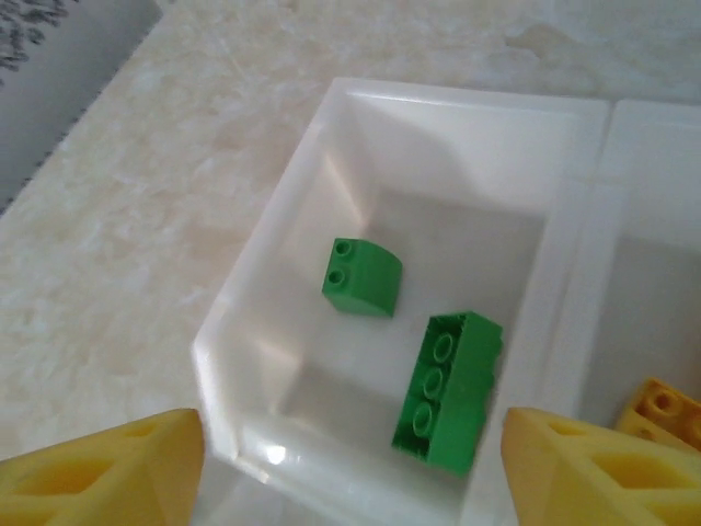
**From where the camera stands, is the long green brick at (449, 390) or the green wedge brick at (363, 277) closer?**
The closer one is the long green brick.

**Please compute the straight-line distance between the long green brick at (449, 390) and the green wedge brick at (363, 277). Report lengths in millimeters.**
~70 millimeters

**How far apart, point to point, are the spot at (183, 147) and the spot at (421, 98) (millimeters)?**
I'd say 224 millimeters.

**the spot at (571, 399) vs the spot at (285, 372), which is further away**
The more distant is the spot at (285, 372).

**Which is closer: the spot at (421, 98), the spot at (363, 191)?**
That would be the spot at (421, 98).

